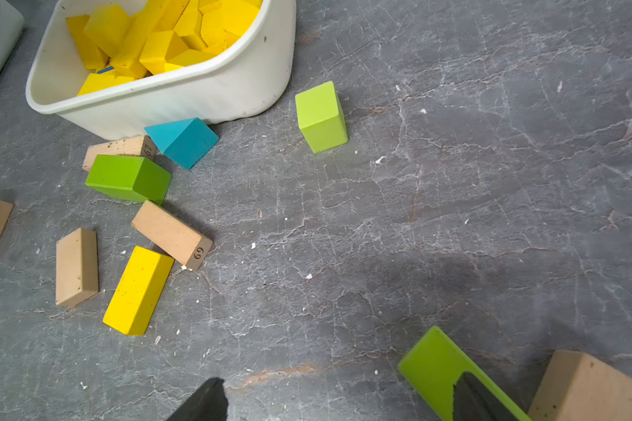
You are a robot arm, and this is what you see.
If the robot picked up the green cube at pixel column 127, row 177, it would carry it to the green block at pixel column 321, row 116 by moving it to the right in the frame.
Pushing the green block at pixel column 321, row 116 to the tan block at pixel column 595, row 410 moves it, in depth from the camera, closer
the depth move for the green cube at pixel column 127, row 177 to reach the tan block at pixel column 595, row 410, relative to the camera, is closer
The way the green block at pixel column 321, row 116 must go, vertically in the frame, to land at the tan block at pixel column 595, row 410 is down.
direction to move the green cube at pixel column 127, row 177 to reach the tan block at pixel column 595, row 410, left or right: right
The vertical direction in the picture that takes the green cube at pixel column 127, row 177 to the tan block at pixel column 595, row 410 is down.
